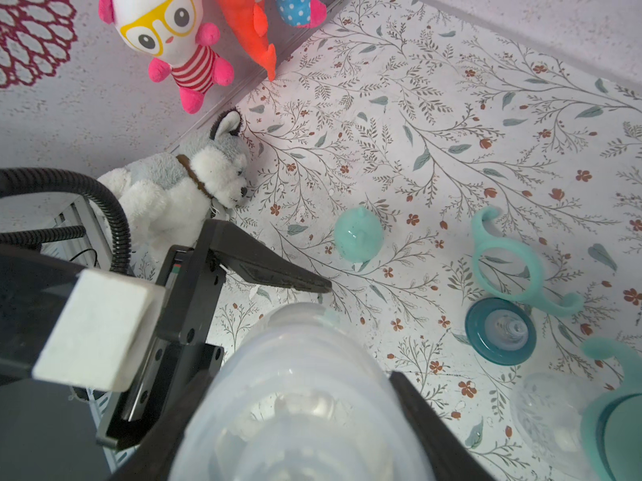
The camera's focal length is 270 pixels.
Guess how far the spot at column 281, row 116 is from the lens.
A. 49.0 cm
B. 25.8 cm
A
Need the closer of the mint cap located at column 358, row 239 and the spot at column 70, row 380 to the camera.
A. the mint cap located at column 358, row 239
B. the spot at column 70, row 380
B
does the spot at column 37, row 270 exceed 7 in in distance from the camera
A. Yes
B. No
B
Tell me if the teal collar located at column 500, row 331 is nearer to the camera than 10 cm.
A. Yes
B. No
B
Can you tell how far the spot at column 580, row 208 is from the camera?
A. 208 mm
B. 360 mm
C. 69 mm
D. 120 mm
B
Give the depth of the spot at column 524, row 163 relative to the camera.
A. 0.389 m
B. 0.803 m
A
